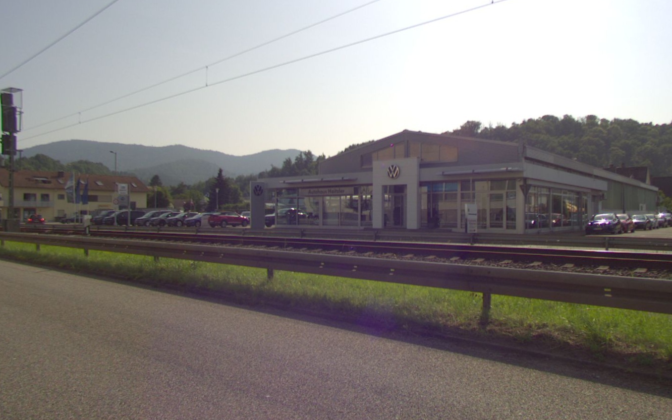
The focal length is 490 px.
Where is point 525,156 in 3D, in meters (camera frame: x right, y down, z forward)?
(11.09, -3.01, 28.29)

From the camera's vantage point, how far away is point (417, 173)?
31.4 metres

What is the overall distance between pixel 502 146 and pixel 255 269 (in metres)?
23.2

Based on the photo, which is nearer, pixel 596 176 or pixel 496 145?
pixel 496 145

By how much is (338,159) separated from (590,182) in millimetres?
20268

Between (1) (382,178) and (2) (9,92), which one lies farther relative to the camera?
(1) (382,178)

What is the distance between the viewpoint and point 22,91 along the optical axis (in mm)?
25925

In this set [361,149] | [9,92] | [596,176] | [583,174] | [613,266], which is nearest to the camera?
[613,266]

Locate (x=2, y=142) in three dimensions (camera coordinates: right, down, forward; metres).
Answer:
(-16.95, -3.35, 26.08)

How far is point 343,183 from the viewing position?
117ft

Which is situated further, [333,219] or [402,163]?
[333,219]

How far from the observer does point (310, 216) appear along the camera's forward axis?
39.8 meters

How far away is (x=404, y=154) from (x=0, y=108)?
75.6 feet

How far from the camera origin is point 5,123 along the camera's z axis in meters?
26.2

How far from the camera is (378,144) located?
3487 cm

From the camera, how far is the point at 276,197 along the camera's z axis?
4181cm

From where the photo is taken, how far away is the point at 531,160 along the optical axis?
29714 mm

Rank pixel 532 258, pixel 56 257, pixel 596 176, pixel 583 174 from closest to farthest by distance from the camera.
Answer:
pixel 532 258, pixel 56 257, pixel 583 174, pixel 596 176

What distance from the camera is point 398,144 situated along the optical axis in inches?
1333

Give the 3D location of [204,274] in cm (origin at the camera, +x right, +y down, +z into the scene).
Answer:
(-244, 118, 943)

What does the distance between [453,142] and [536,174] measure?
213 inches

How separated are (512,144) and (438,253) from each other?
1933cm

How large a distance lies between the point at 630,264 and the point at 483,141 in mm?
21730
